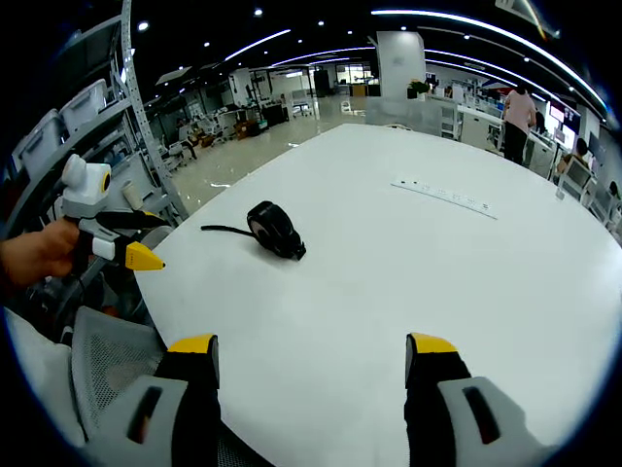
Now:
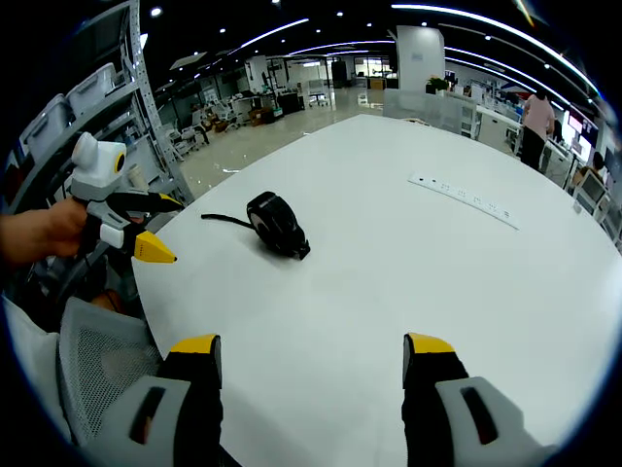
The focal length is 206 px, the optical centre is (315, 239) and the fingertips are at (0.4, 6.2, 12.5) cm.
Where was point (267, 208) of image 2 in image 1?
[266, 216]
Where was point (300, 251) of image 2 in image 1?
[297, 253]
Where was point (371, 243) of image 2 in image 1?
[361, 243]
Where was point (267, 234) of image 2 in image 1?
[267, 239]
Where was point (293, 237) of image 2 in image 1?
[291, 240]
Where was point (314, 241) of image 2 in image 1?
[310, 245]
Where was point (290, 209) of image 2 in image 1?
[286, 215]
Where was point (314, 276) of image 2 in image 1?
[312, 279]
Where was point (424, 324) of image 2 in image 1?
[421, 322]
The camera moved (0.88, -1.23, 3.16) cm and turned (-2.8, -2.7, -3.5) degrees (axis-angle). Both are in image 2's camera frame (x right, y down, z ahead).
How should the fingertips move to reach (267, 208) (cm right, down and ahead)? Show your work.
In image 1: (266, 216)
Lens distortion: small
With the camera's turn undone = (266, 216) rotated by (2.8, 2.7, 3.5) degrees = (278, 203)
Disparity in x = 278 - 267 = 11 px
Pixels from centre = 278 - 315 = -37 px
Depth = (focal length × move right - pixels from centre × move ahead) / disparity = (206 × 0.88 - (-37) × 3.16) / 11 = (181.28 - (-116.92)) / 11 = 298.2 / 11 = 27.1 cm
Right of the camera = (x - centre x) × depth / focal length = (267 - 315) × 27.1 / 206 = -6.3 cm
Down from the camera = (y - centre y) × depth / focal length = (208 - 239) × 27.1 / 206 = -4.1 cm
Offset = (right, down, depth) - fingertips = (-6.3, -4.1, 27.1) - (0.4, 6.2, 12.5) = (-6.7, -10.3, 14.6) cm
Between the fingers? no
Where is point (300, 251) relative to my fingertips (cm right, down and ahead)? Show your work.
In image 1: (297, 253)
Lens distortion: small
With the camera's turn undone = (297, 253) rotated by (2.8, 2.7, 3.5) degrees = (306, 242)
Disparity in y = 242 - 251 = -9 px, too small to triangulate
Depth by eye ≈ 30.1 cm
Right of the camera = (x - centre x) × depth / focal length = (300 - 315) × 30.1 / 206 = -2.2 cm
Down from the camera = (y - centre y) × depth / focal length = (251 - 239) × 30.1 / 206 = 1.8 cm
Offset = (right, down, depth) - fingertips = (-2.2, 1.8, 30.1) - (0.4, 6.2, 12.5) = (-2.6, -4.4, 17.6) cm
Between the fingers? no
